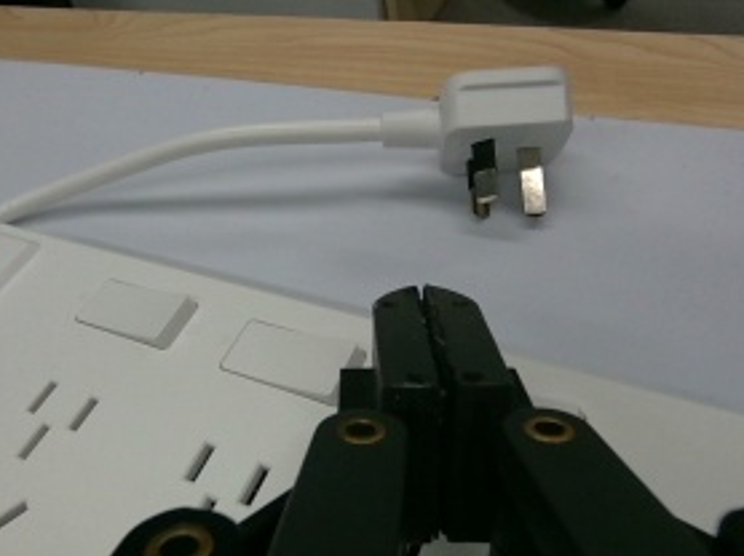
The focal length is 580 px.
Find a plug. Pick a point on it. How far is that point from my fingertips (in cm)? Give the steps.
Where the fingertips would meet: pixel (417, 332), depth ~ 11.2 cm
Plug: pixel (504, 105), depth ~ 15.7 cm
Ahead = object depth - fingertip depth = 15.7 - 11.2 = 4.5 cm
Right of the fingertips ~ 2.7 cm
Down from the fingertips ~ -5.9 cm
Straight-line distance = sqrt(ahead**2 + right**2 + down**2) = sqrt(4.5**2 + 2.7**2 + (-5.9)**2) = 7.9 cm
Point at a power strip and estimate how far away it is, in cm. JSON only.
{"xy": [73, 388], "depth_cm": 12.8}
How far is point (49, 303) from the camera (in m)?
0.15
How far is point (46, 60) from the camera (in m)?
0.35
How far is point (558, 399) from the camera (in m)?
0.11
